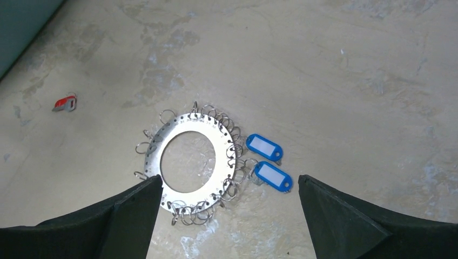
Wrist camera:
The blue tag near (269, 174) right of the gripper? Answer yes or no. yes
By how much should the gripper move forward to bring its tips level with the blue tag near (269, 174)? 3.0in
